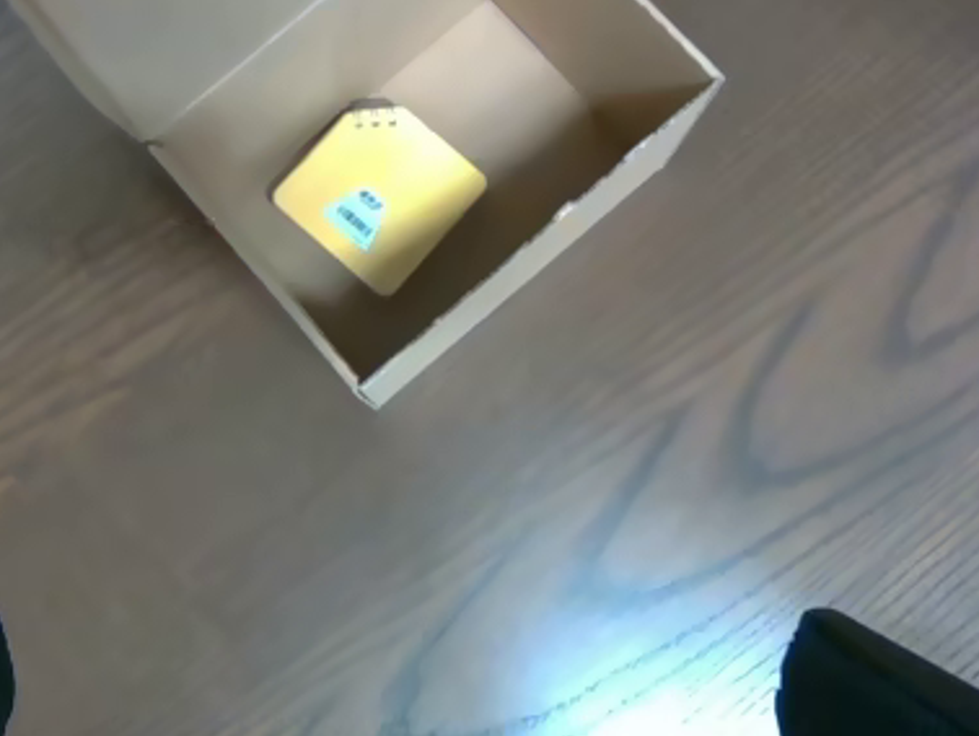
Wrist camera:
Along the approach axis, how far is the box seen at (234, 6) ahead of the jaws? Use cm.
30.8 centimetres.
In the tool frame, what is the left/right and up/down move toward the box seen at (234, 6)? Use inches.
Left 2.5 inches and up 1.9 inches.
